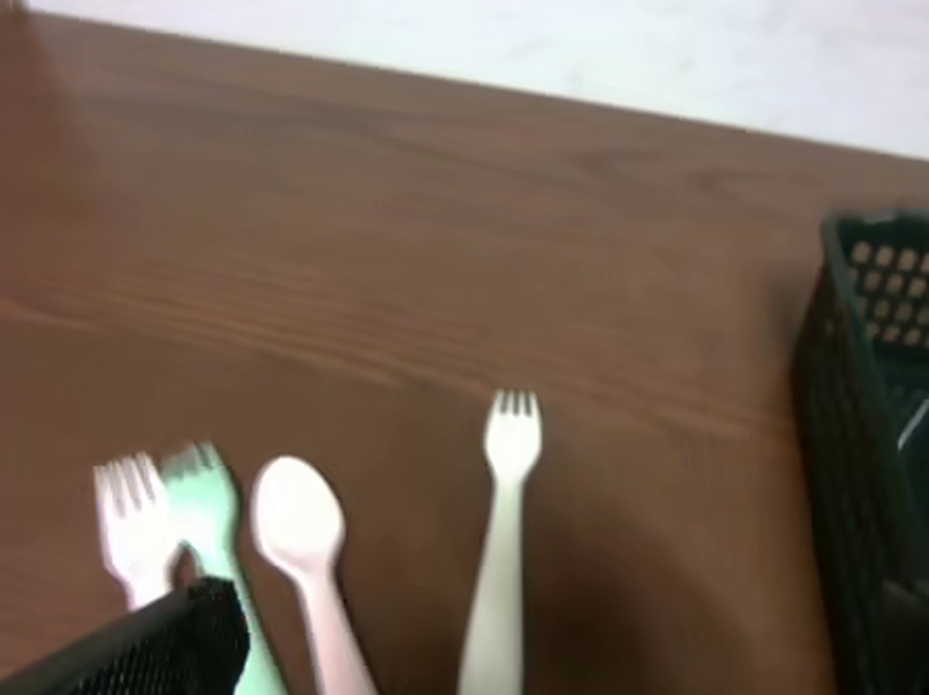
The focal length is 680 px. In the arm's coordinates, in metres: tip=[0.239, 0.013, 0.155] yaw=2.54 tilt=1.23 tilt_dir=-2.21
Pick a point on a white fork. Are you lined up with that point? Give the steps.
White fork: pixel (492, 646)
Where the gripper would land if lowered straight down: below the picture
Offset right in the picture ≈ -0.003 m
Offset up in the picture ≈ 0.062 m
Picture right, in the arm's axes = (cos(yaw), sin(yaw)) = (cos(2.54), sin(2.54)) = (-0.824, 0.566)
Picture up, in the arm's axes = (-sin(yaw), cos(yaw)) = (-0.566, -0.824)
Move = offset right × picture right + offset up × picture up = -0.003 × (-0.824, 0.566) + 0.062 × (-0.566, -0.824) = (-0.033, -0.053) m
New position = tip + move = (0.239, 0.013) + (-0.033, -0.053) = (0.206, -0.040) m
Length of the move = √((-0.033)² + (-0.053)²) = 0.062 m
Lined up (within 0.02 m)? 0.062 ≥ 0.02, so no
